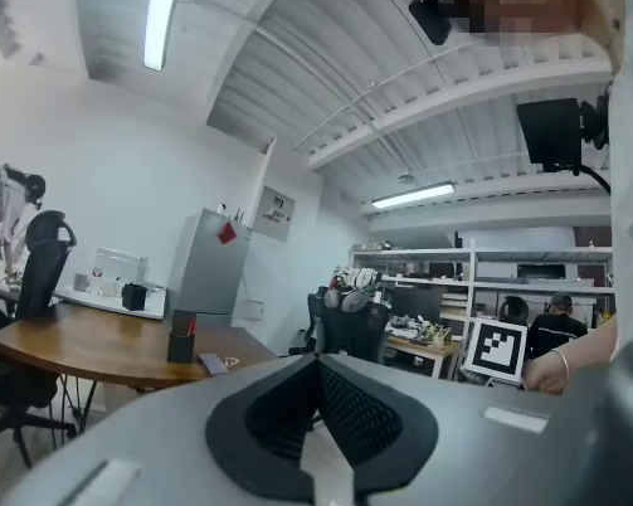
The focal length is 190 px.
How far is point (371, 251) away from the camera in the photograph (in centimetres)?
321.7

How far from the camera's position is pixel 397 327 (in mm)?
2044

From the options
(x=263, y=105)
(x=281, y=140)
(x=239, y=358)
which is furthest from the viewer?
(x=281, y=140)

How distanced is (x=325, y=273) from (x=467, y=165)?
270.2 cm

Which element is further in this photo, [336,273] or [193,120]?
[193,120]

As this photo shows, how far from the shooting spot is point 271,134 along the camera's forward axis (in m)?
2.389

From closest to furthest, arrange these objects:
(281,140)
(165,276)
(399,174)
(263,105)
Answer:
1. (165,276)
2. (263,105)
3. (281,140)
4. (399,174)

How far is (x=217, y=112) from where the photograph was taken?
6.576ft

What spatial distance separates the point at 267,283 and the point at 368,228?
2.643m

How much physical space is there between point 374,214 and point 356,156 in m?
1.802

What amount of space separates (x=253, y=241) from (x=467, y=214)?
133.91 inches

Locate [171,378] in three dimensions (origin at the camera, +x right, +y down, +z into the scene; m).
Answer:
(-0.399, 0.338, 0.383)

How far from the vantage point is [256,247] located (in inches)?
87.01

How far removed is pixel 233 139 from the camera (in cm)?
218.3

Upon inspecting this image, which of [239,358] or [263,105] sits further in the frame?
[263,105]

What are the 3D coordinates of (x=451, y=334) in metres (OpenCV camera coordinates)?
(1.412, 0.836, 1.634)

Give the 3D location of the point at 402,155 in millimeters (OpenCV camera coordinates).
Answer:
(1145, -1327, 2293)

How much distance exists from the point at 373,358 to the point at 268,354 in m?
0.819

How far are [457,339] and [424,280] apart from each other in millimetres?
894

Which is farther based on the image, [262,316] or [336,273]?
[262,316]

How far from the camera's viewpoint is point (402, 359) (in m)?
2.564

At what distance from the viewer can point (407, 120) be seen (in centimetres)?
158.1

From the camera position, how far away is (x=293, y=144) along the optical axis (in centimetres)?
254.6
